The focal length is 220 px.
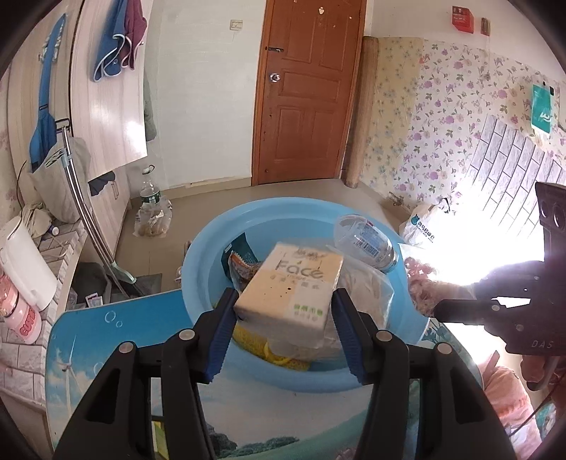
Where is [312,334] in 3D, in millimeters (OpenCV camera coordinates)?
(14, 49, 101)

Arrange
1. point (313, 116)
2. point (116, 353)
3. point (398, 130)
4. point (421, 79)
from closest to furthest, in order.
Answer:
point (116, 353) → point (421, 79) → point (398, 130) → point (313, 116)

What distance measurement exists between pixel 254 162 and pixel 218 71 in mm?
777

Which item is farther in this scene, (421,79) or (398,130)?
(398,130)

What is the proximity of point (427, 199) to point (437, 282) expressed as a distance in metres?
1.524

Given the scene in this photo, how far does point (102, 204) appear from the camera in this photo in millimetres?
764

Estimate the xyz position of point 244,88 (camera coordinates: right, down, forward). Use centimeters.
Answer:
(-27.7, -103.3, 124.5)

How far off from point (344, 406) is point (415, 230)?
4.339 feet

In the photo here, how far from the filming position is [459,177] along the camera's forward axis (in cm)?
103.6

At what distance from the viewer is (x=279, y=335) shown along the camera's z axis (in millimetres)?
109

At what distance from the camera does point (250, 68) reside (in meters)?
1.157

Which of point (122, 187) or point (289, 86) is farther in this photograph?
point (289, 86)

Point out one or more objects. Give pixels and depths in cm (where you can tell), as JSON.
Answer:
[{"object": "snack packet", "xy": [244, 265], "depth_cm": 26.4}, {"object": "pink jar", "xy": [21, 315]}, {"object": "cream tissue pack", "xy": [290, 283], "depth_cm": 11.6}, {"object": "blue basin", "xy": [198, 269], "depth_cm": 19.7}]

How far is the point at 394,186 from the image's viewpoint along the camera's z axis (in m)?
1.585

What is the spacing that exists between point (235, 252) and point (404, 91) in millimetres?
1767

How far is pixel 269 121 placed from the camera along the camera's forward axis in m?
1.478

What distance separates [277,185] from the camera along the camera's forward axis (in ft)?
5.944

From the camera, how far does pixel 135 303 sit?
0.801ft
